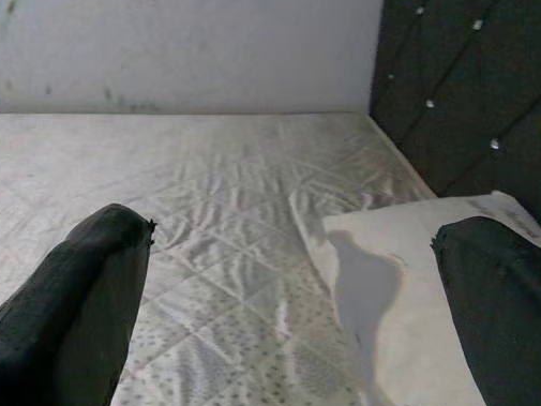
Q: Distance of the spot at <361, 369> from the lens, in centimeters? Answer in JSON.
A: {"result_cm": 48.9}
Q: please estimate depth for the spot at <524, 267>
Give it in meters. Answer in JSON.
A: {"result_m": 0.076}
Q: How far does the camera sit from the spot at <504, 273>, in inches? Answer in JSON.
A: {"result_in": 3.1}
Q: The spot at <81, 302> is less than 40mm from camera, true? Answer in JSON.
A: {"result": false}
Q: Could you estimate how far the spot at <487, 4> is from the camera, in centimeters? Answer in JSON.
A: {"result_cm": 78.8}
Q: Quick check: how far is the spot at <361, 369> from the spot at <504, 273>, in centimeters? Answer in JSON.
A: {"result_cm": 45.0}
